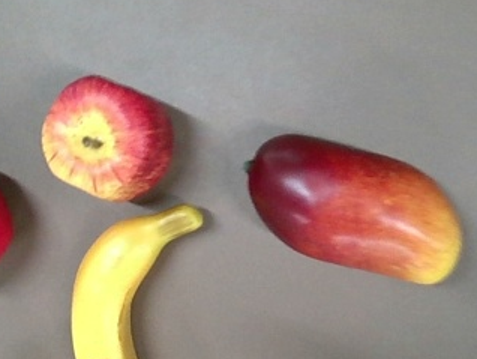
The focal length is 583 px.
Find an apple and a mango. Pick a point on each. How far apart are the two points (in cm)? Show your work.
Apple: pixel (108, 137), depth: about 30.8 cm
Mango: pixel (354, 206), depth: about 29.6 cm
Difference across the image: about 13.3 cm
Depth difference = 30.8 - 29.6 = 1.2 cm
Distance = sqrt(difference across the image^2 + depth difference^2) = sqrt(13.3^2 + 1.2^2) = 13.4 cm
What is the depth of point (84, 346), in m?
0.351
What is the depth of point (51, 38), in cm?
37.1
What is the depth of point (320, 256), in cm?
31.5
